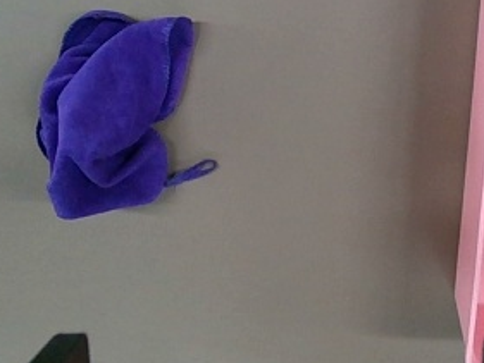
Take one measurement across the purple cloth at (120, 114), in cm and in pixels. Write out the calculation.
Physical size ≈ 16.2 cm
Endpoints: (105, 11), (134, 207)
Size in the image = √((134 − 105)² + (207 − 11)²) = 198 px
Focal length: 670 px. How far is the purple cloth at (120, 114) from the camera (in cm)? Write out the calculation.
Depth = focal length × physical size ÷ size in the image = 670 × 16.2 ÷ 198 = 54.8 cm
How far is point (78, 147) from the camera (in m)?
0.482
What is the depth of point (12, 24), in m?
0.549
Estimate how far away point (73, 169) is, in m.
0.500
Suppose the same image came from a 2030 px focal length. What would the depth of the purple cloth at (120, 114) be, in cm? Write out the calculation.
Depth = focal length × physical size ÷ size in the image = 2030 × 16.2 ÷ 198 = 166.1 cm
